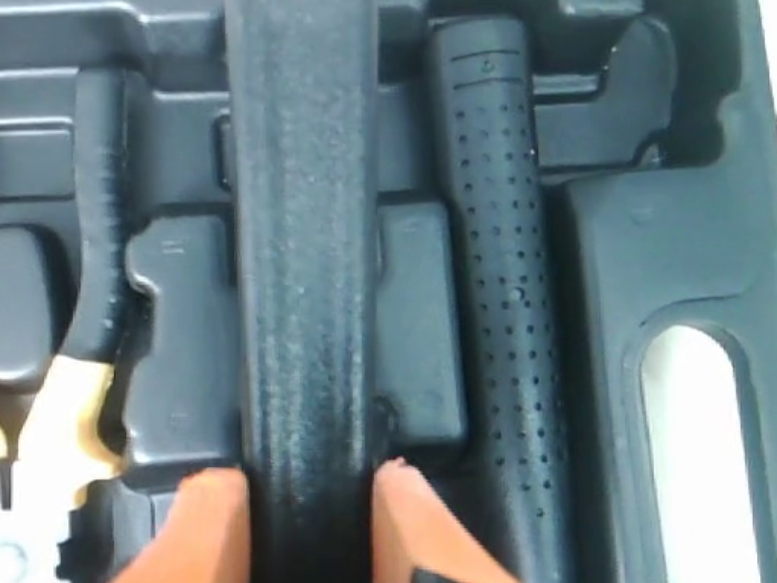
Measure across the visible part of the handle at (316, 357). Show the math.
Real span ≈ 1.7 cm
Endpoints: (245, 357), (370, 357)
Span in pixels = 370 − 245 = 125 px
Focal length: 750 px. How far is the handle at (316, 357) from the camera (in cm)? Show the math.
Distance = focal length × real span / span in pixels = 750 × 1.7 / 125 = 10.2 cm
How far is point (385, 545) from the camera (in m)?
0.103
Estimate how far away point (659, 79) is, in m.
0.171
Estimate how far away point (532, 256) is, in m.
0.154
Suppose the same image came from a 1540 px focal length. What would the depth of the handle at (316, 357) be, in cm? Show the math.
Distance = focal length × real span / span in pixels = 1540 × 1.7 / 125 = 20.9 cm
